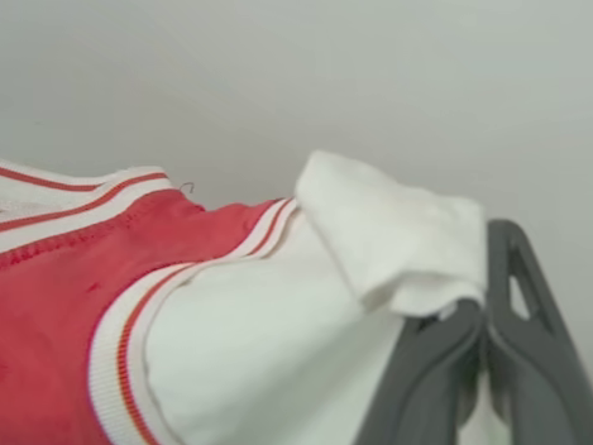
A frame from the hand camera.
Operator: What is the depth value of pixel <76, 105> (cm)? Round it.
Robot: 48
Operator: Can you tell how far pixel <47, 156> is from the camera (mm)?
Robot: 519
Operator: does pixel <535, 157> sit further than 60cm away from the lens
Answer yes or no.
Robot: no
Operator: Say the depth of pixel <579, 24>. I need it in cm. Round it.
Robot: 32
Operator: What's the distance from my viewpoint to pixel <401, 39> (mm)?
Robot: 363
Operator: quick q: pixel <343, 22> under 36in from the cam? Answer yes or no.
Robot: yes
